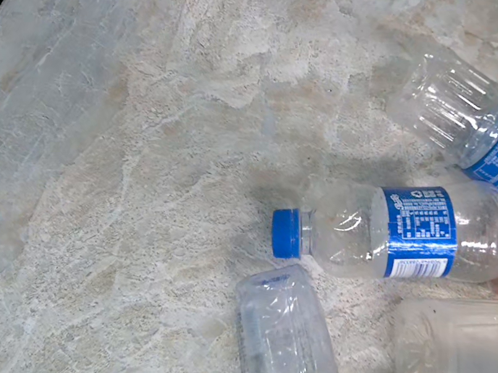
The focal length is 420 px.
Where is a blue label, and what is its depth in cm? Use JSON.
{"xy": [423, 232], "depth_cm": 25.4}
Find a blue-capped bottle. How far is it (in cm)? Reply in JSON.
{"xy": [369, 232], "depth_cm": 25.6}
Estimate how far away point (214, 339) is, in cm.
27.2
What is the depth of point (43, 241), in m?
0.271
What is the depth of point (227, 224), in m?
0.294
